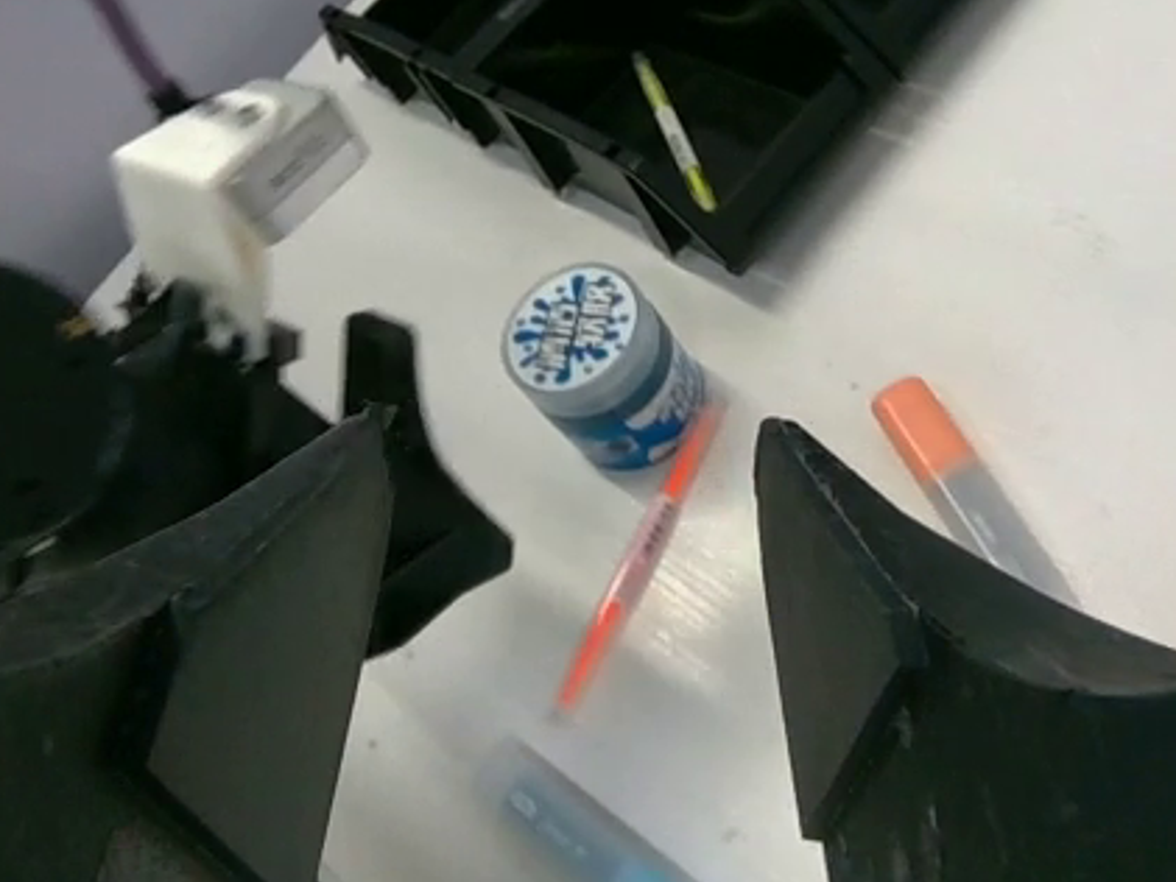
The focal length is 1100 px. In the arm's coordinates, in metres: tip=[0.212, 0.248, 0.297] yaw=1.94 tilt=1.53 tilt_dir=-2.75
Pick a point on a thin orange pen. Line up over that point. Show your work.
Thin orange pen: at (657, 523)
Spot straight below the gripper: (966, 847)
Error right in the image: about -0.102 m
Error up in the image: about 0.132 m
Image right, in the arm's axes = (cos(yaw), sin(yaw)) = (cos(1.94), sin(1.94)) = (-0.361, 0.933)
Image up, in the arm's axes = (-sin(yaw), cos(yaw)) = (-0.933, -0.361)
Move = error right * image right + error up * image up = -0.102 * (-0.361, 0.933) + 0.132 * (-0.933, -0.361) = (-0.086, -0.143) m
Target = tip + move = (0.212, 0.248) + (-0.086, -0.143) = (0.126, 0.105) m
Distance to move = sqrt((-0.086)^2 + (-0.143)^2) = 0.167 m
Lined up before moving (within 0.02 m)? 0.167 >= 0.02, so no
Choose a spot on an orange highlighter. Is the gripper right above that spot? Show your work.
Orange highlighter: at (912, 417)
Spot straight below the gripper: (966, 847)
Error right in the image: about 0.009 m (measured in the arm's xy plane; from this camera angle, the point appears left of the landing spot)
Error up in the image: about 0.146 m
Image right, in the arm's axes = (cos(yaw), sin(yaw)) = (cos(1.94), sin(1.94)) = (-0.361, 0.933)
Image up, in the arm's axes = (-sin(yaw), cos(yaw)) = (-0.933, -0.361)
Move = error right * image right + error up * image up = 0.009 * (-0.361, 0.933) + 0.146 * (-0.933, -0.361) = (-0.139, -0.044) m
Target = tip + move = (0.212, 0.248) + (-0.139, -0.044) = (0.073, 0.204) m
Distance to move = sqrt((-0.139)^2 + (-0.044)^2) = 0.146 m
Lined up (within 0.02 m)? 0.146 >= 0.02, so no
